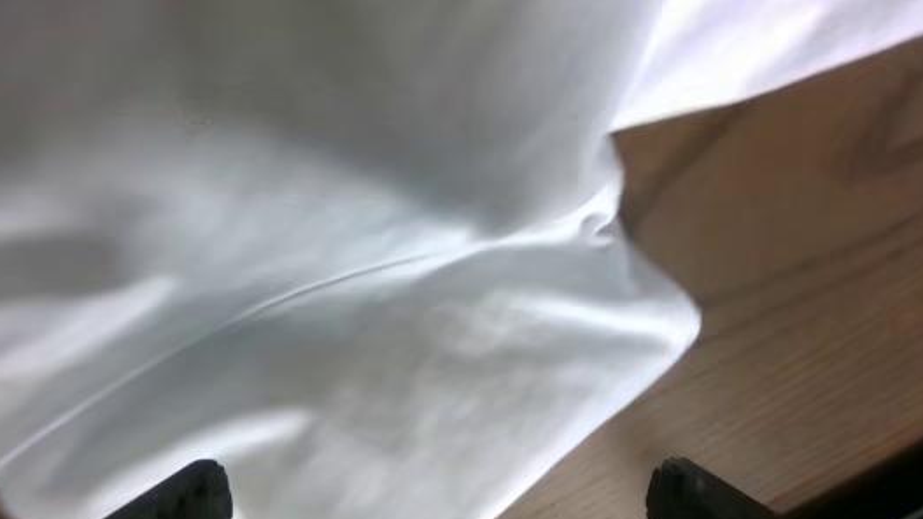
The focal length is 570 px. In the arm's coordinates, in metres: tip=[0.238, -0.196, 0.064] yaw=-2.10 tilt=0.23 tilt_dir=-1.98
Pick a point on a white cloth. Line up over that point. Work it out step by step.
White cloth: pixel (256, 256)
Where the gripper would land: (383, 312)
Error right in the image ≈ -0.032 m
Error up in the image ≈ 0.016 m
Image right, in the arm's axes = (cos(yaw), sin(yaw)) = (cos(-2.10), sin(-2.10)) = (-0.505, -0.863)
Image up, in the arm's axes = (-sin(yaw), cos(yaw)) = (0.863, -0.505)
Move = error right * image right + error up * image up = -0.032 * (-0.505, -0.863) + 0.016 * (0.863, -0.505) = (0.030, 0.020) m
New position = tip + move = (0.238, -0.196) + (0.030, 0.020) = (0.268, -0.176) m
Length of the move = sqrt(0.030^2 + 0.020^2) = 0.036 m
Already lined up (within 0.02 m)? 0.036 >= 0.02, so no
